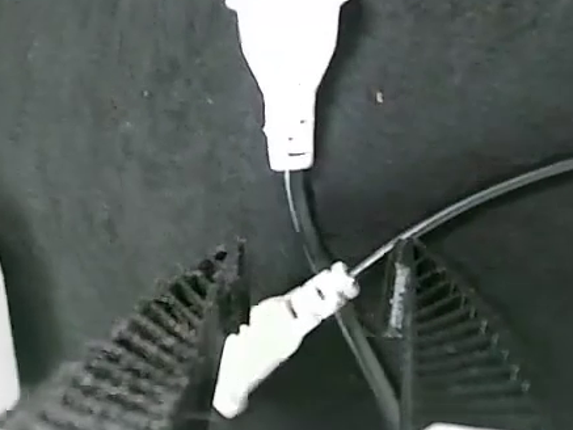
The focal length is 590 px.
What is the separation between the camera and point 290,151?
13.0cm

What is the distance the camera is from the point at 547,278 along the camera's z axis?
128 mm

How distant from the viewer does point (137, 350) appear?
9.9 cm

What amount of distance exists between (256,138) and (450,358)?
0.066 meters

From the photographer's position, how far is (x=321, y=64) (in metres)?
0.123

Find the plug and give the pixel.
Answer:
[289,47]

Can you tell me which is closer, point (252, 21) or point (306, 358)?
point (252, 21)

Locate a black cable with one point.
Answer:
(534, 177)

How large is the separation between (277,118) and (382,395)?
68 mm

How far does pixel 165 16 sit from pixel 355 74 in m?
0.046

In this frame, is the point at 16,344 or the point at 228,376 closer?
the point at 228,376

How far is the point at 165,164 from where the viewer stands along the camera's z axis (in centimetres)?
14.4

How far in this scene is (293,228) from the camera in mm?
140

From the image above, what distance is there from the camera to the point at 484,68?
0.121m

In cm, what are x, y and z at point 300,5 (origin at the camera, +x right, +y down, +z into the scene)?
(0.3, -4.2, 11.8)

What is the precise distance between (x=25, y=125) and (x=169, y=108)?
0.040 meters

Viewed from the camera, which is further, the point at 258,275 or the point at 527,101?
the point at 258,275

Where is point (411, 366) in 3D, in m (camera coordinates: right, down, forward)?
(0.020, 0.024, 0.095)

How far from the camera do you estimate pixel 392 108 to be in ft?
0.419
